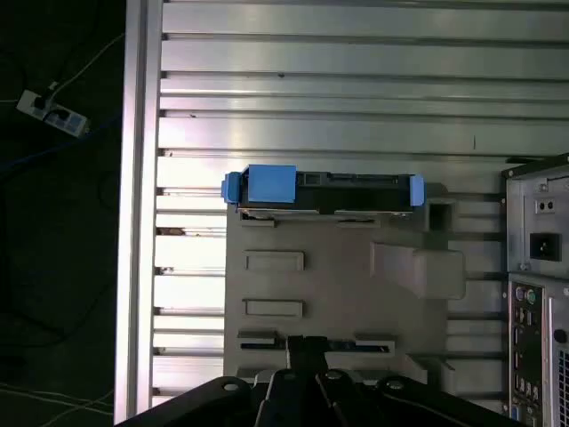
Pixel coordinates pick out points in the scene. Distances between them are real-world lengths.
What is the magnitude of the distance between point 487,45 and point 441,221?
196mm

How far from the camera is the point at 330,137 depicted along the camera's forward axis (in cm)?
35.6

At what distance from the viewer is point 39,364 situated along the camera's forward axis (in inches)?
45.37

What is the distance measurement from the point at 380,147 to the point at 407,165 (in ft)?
0.11

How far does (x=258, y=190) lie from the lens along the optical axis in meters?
0.19

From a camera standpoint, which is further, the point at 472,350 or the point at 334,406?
the point at 472,350

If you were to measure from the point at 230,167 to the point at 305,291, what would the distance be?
14.3 centimetres

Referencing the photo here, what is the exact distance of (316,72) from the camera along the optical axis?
0.36 m

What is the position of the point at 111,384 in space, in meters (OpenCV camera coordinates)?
(-0.564, 0.552, 1.153)

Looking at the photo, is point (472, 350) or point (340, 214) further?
point (472, 350)

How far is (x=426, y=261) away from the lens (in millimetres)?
207

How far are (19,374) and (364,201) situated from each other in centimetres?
142.1

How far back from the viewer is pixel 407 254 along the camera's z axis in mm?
230

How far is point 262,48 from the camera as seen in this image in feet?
1.18

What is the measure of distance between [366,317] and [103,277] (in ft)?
3.47

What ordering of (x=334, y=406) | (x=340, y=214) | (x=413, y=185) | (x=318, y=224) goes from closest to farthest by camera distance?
(x=334, y=406) < (x=413, y=185) < (x=340, y=214) < (x=318, y=224)

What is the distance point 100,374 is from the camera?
1154 millimetres

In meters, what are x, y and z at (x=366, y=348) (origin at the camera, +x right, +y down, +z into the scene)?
(0.077, 0.119, 0.319)

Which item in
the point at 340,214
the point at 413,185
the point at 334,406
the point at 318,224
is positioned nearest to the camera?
the point at 334,406

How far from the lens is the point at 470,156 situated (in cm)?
35.7

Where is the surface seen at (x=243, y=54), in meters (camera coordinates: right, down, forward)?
(-0.040, -0.166, 0.359)

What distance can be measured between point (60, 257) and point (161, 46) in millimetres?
1047

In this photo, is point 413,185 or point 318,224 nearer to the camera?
point 413,185
